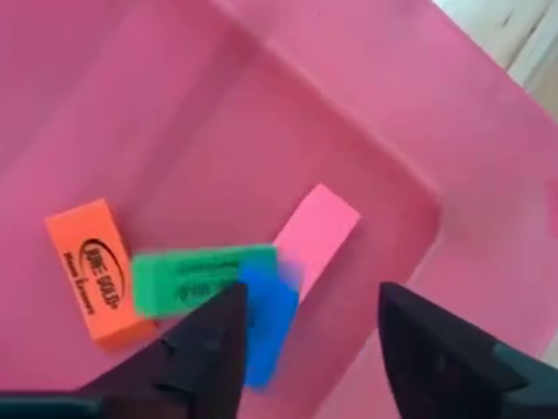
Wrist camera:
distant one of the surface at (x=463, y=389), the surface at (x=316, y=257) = the surface at (x=316, y=257)
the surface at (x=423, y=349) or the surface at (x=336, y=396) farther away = the surface at (x=336, y=396)
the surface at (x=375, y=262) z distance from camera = 7.2 inches
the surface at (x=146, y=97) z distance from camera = 6.5 inches
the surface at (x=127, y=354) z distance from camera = 6.4 inches
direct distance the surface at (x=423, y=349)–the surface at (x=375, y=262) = 4.1 inches
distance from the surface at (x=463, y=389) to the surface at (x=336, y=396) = 4.8 inches
